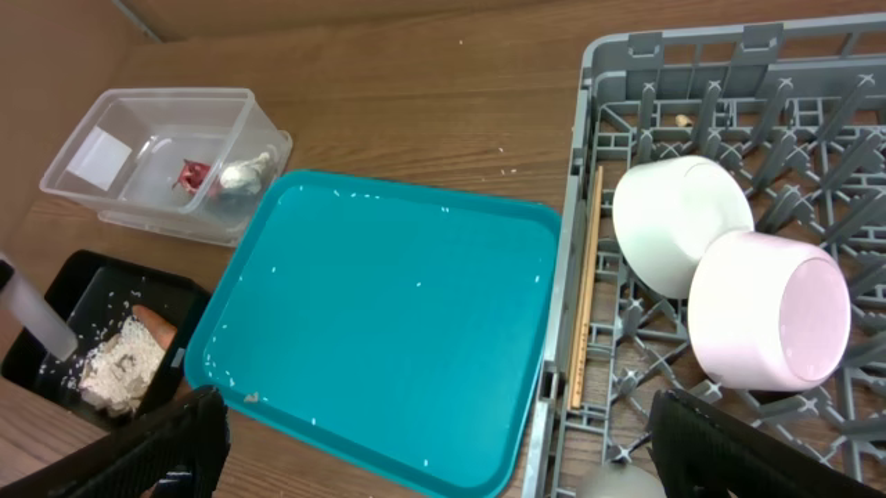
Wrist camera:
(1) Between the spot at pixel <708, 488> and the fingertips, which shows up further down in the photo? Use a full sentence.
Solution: In the photo, the spot at pixel <708, 488> appears further down.
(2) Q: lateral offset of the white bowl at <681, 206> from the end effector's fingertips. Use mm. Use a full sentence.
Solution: To line the gripper up with the white bowl at <681, 206>, it needs to move 174mm right.
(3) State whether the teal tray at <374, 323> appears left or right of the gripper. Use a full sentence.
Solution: The lateral correction needed for the teal tray at <374, 323> is to the left.
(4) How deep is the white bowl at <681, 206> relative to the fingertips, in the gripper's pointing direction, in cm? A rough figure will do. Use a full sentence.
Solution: Moving straight along its axis, the tool tip reaches the level of the white bowl at <681, 206> after 24cm.
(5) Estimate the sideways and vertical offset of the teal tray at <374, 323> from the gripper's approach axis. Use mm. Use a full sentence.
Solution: The in-plane displacement from the gripper axis to the teal tray at <374, 323> amounts to 74mm left and 211mm down.
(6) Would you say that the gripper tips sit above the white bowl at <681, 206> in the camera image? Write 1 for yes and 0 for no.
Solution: 0.
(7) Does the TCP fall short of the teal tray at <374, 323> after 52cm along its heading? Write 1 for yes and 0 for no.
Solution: 0
